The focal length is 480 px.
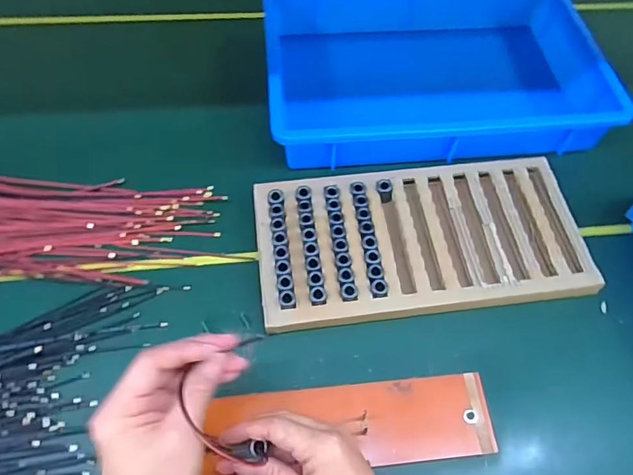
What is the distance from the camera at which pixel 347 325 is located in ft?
1.572

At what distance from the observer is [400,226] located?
1.735 feet

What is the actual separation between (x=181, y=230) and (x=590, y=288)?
0.454m

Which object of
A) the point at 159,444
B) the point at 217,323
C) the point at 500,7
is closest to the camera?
the point at 159,444

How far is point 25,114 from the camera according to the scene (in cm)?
59.5

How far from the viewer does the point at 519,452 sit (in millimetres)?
435

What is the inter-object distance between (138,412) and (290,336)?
0.172 m

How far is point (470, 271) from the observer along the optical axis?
1.655ft

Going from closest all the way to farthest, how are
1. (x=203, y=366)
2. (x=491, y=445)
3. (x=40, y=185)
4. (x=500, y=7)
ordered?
(x=203, y=366) < (x=491, y=445) < (x=40, y=185) < (x=500, y=7)

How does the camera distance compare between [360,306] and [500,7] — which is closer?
[360,306]

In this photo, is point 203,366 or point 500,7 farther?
point 500,7

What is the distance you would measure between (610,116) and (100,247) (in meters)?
0.600

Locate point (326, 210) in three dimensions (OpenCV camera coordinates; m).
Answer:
(0.011, -0.031, 0.529)

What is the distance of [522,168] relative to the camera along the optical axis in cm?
56.1

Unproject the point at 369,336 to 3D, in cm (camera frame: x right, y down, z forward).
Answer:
(5.4, 10.0, 48.1)

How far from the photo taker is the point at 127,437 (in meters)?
0.326

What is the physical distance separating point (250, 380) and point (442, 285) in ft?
0.705

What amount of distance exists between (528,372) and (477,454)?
97 millimetres

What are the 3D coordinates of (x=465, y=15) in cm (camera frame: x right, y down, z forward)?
(22.5, -33.6, 70.3)

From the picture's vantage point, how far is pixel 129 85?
2.188ft

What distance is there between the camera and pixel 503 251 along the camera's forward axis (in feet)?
1.689

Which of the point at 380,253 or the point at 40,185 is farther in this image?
the point at 40,185

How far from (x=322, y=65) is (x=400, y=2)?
5.87 inches
